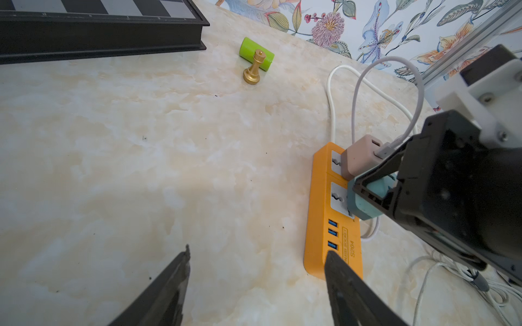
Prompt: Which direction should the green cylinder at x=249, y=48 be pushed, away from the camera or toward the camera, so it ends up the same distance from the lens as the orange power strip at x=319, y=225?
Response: toward the camera

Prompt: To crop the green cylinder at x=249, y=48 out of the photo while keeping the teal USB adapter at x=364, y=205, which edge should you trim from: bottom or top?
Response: top

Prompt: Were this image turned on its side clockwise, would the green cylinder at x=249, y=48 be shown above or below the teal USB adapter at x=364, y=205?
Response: above

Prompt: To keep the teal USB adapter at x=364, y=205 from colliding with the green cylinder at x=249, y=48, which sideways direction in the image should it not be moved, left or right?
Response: left

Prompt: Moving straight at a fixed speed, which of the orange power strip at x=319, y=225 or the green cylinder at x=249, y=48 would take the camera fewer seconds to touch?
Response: the orange power strip

